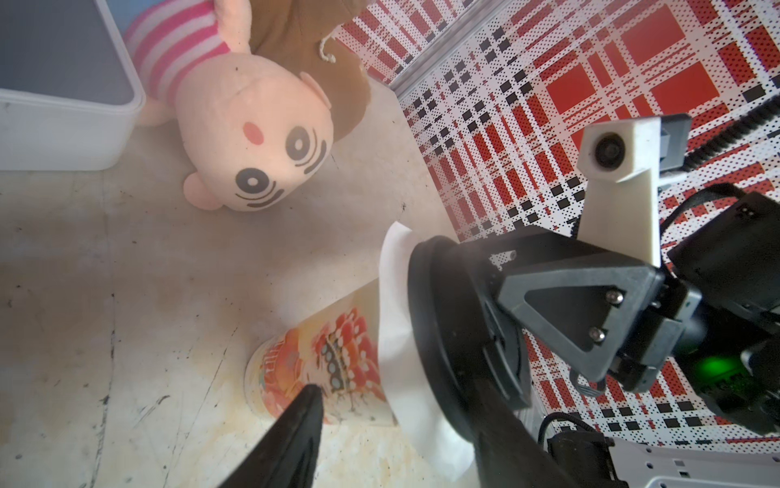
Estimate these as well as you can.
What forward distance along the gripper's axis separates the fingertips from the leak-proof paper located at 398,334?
0.018 m
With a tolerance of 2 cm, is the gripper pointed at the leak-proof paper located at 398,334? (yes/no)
yes
